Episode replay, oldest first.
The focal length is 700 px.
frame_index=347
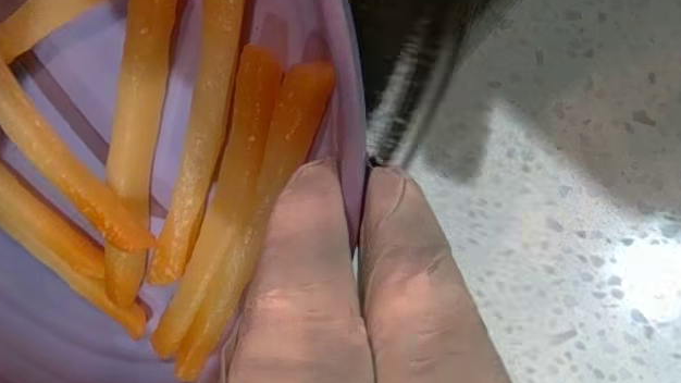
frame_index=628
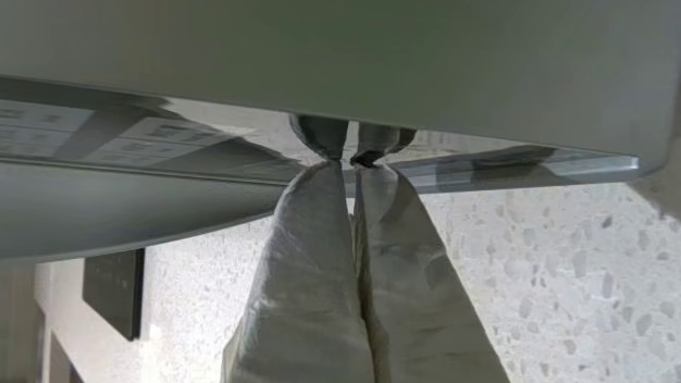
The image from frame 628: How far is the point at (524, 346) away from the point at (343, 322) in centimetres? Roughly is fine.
Approximately 9 cm.

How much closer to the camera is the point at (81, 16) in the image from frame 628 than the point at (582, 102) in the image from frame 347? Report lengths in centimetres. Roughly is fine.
12 cm.

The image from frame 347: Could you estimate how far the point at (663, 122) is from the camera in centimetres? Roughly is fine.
Approximately 18 cm.

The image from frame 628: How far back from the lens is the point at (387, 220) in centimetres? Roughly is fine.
Approximately 10 cm.

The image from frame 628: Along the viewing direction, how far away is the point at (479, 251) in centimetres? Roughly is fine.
Approximately 18 cm.

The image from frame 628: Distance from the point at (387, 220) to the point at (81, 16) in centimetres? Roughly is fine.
Approximately 5 cm.

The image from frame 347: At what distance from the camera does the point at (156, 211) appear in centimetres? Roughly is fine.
Approximately 16 cm.

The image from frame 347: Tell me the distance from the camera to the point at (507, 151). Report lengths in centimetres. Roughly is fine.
Approximately 20 cm.

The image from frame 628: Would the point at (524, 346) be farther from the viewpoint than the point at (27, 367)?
No.

